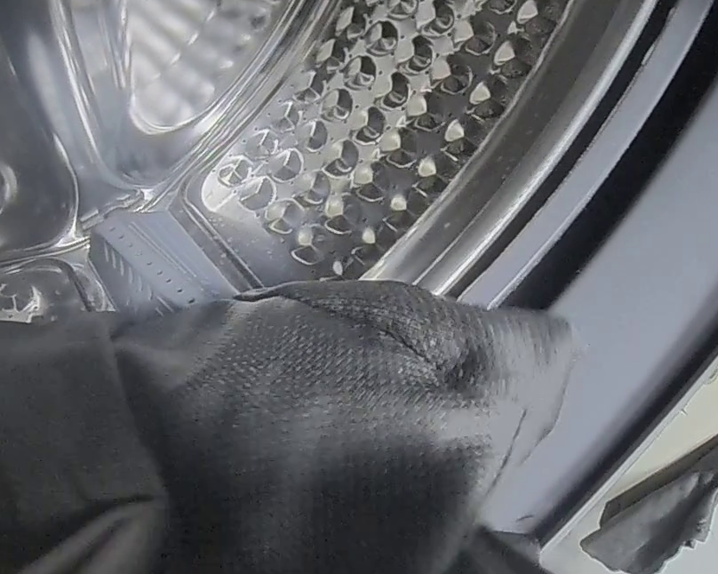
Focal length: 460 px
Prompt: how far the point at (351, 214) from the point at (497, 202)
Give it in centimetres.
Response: 14.2 cm.

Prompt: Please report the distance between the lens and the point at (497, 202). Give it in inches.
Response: 6.0 in.

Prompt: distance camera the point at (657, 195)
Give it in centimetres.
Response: 12.3 cm.

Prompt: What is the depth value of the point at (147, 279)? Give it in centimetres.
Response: 24.4 cm.

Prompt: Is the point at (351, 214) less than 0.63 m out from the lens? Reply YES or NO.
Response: YES.

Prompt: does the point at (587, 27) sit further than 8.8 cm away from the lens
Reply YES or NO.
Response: YES.

